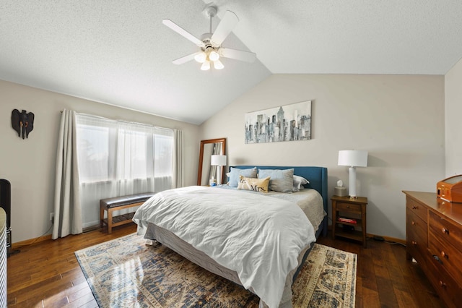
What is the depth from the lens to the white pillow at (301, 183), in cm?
286.3
